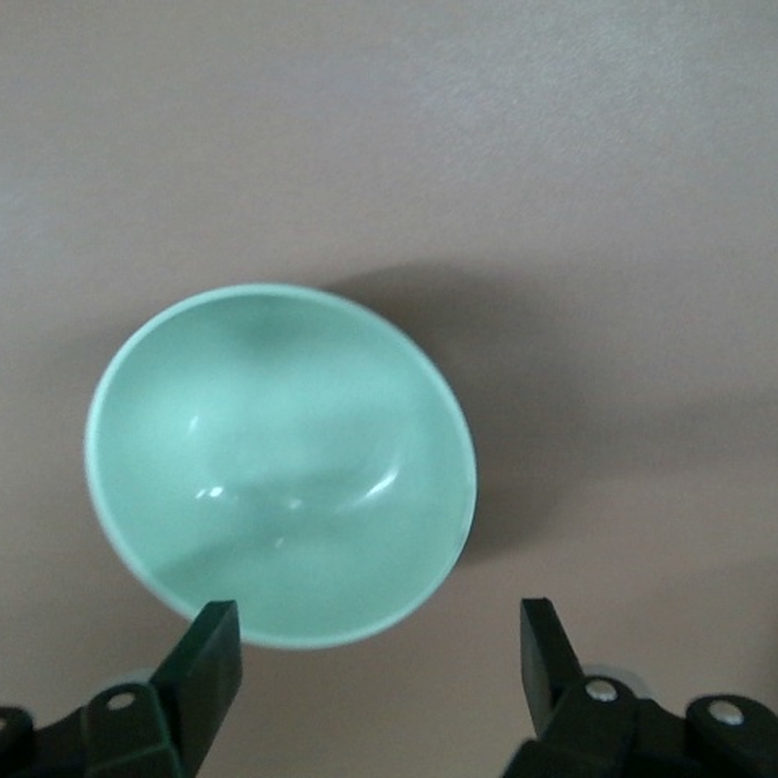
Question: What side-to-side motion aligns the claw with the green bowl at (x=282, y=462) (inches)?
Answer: Left: 1.8 inches

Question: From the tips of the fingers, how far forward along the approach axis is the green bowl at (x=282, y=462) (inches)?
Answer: Roughly 4.0 inches

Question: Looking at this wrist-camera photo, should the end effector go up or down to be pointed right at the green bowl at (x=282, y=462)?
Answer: Up

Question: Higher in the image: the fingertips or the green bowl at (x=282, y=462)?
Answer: The green bowl at (x=282, y=462)

